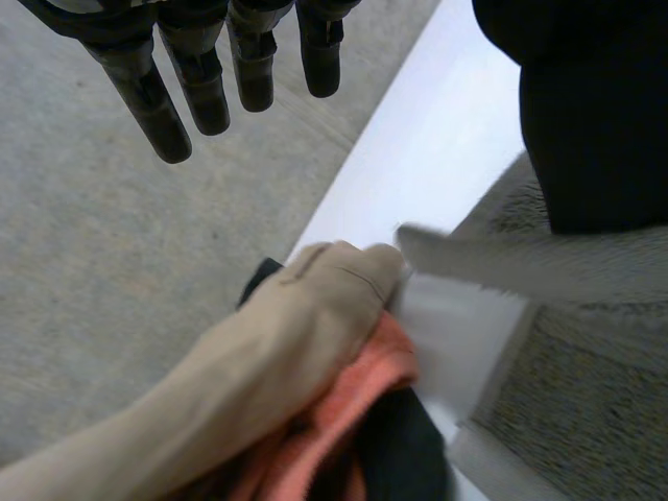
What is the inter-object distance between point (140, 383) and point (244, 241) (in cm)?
22.6

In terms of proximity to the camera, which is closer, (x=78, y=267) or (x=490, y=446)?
(x=490, y=446)

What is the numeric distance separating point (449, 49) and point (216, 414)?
449mm

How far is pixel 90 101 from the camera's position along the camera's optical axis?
0.469 metres

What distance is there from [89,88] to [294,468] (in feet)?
1.601

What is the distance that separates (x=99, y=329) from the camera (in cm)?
50.0

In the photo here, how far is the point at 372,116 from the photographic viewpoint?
1.954 feet

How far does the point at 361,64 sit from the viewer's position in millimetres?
582

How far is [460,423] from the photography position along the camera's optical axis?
0.186 metres

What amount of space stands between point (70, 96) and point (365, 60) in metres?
0.379

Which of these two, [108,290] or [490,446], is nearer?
[490,446]

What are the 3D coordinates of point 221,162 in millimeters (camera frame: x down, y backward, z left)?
(-119, -529, 146)

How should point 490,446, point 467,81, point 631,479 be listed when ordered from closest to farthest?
point 631,479 < point 490,446 < point 467,81

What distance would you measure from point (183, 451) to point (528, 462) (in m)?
0.140

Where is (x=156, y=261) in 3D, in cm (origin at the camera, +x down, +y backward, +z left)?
(0.9, -51.4, 22.5)

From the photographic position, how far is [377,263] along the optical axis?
0.259 m

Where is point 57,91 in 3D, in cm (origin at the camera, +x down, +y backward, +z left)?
(-18.3, -45.7, 31.2)

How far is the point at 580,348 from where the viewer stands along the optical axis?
0.521 feet

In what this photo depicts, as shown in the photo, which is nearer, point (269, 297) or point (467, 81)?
point (269, 297)

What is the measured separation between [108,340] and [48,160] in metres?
0.223

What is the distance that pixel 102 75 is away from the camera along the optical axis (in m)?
0.471

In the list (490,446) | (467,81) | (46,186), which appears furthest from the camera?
(46,186)

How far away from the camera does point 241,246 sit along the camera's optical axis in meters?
0.551
